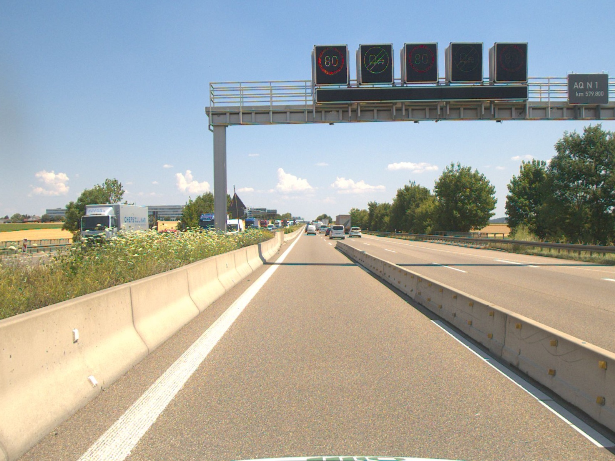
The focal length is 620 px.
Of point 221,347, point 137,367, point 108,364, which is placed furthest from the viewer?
point 221,347

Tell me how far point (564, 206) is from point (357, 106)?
118ft

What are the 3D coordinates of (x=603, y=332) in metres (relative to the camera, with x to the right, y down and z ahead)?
(4.52, 1.48, 9.37)

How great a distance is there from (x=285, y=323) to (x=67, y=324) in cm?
509

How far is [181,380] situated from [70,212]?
7751 cm

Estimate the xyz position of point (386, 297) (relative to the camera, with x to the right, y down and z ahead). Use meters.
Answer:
(1.76, 1.44, 13.88)

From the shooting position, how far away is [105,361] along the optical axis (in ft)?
20.1

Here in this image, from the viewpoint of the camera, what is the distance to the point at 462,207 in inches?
2882

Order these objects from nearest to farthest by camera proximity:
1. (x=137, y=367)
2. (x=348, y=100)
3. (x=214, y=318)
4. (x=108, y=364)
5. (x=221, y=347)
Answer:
(x=108, y=364), (x=137, y=367), (x=221, y=347), (x=214, y=318), (x=348, y=100)

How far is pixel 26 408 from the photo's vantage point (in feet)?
14.6

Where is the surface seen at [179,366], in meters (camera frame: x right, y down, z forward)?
(-1.42, 1.44, 6.93)

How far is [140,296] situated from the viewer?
7799mm

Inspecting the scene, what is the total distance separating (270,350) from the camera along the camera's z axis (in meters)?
7.86

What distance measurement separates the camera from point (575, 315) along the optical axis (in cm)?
1112

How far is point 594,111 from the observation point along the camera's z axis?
1054 inches

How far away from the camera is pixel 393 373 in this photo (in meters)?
6.60

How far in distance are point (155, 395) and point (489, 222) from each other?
238 ft

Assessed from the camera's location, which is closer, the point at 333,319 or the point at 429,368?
the point at 429,368

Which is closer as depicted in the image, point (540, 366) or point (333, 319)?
point (540, 366)

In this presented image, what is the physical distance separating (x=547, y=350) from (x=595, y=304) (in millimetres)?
7554

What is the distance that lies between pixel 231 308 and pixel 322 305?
1.79m

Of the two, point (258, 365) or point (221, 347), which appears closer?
point (258, 365)

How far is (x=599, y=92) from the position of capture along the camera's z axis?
86.5 ft
